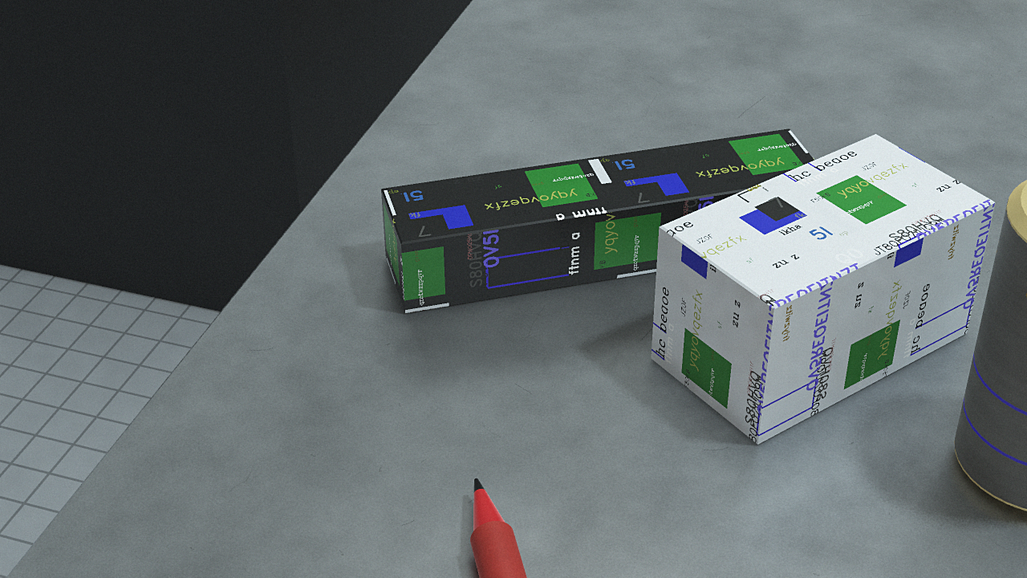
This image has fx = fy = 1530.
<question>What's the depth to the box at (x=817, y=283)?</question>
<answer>From where the picture was taken, the box at (x=817, y=283) is about 59.3 cm away.</answer>
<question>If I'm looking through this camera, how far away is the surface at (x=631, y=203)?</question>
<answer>The surface at (x=631, y=203) sits 69.6 cm from the camera.</answer>
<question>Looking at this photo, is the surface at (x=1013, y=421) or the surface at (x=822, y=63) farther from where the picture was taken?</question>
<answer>Depth comparison of the surface at (x=1013, y=421) and the surface at (x=822, y=63): the farther is the surface at (x=822, y=63).</answer>
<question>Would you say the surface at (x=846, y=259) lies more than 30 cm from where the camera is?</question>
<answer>yes</answer>
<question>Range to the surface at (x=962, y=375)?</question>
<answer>In this image, the depth of the surface at (x=962, y=375) is roughly 65.9 cm.</answer>
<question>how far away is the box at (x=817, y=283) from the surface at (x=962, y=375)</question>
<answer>The 3D distance between the surface at (x=962, y=375) and the box at (x=817, y=283) comes to 10.7 cm.</answer>
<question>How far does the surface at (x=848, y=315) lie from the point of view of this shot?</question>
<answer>The camera is separated from the surface at (x=848, y=315) by 61.5 cm.</answer>
